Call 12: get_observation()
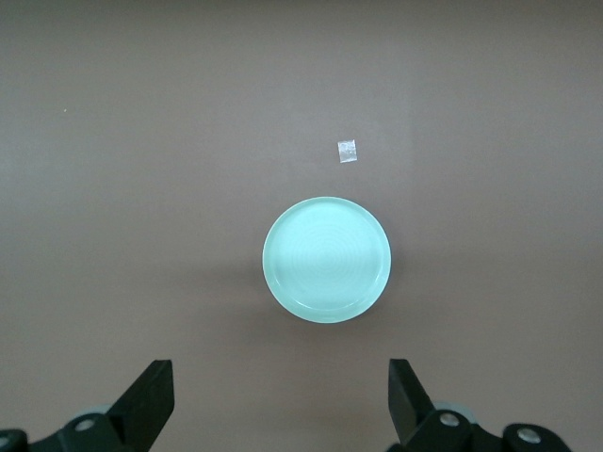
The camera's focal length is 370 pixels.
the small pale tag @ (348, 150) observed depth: 51.9 centimetres
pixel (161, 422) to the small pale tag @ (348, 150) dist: 43.9 centimetres
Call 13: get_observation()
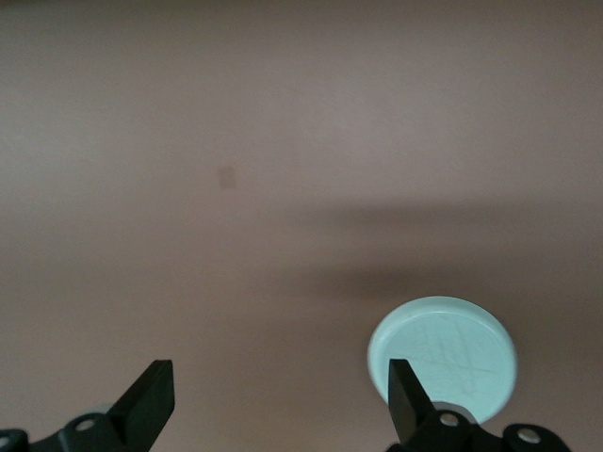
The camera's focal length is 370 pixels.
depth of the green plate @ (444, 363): 45.9 centimetres
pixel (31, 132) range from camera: 53.5 centimetres
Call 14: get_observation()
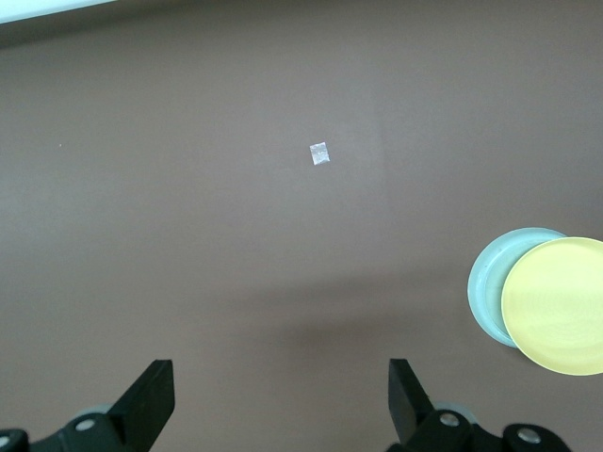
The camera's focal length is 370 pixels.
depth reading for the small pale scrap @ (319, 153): 54.3 centimetres
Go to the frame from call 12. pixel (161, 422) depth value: 14.0 centimetres
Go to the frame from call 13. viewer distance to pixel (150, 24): 46.1 centimetres
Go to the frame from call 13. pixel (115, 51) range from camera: 47.9 centimetres
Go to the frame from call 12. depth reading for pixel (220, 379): 56.7 centimetres
